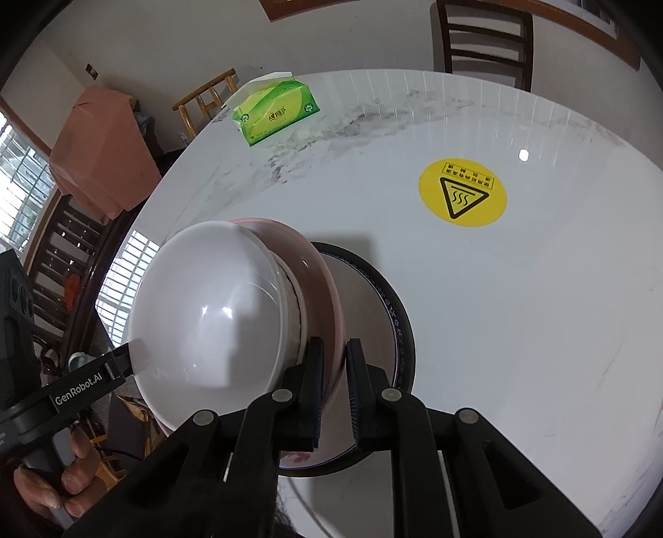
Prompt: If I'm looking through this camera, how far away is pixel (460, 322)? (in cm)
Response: Measured from the camera, pixel (460, 322) is 18.8 cm away.

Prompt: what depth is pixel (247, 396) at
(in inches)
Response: The camera sees pixel (247, 396) at a depth of 5.5 in.

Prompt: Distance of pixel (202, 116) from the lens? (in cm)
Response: The z-distance from the camera to pixel (202, 116) is 121.6 cm.

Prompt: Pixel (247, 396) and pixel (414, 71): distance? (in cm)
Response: Measured point to point, pixel (247, 396) and pixel (414, 71) are 57.7 cm apart.

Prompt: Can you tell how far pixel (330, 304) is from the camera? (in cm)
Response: From the viewpoint of this photo, pixel (330, 304) is 11.8 cm away.

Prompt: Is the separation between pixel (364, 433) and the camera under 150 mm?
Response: yes

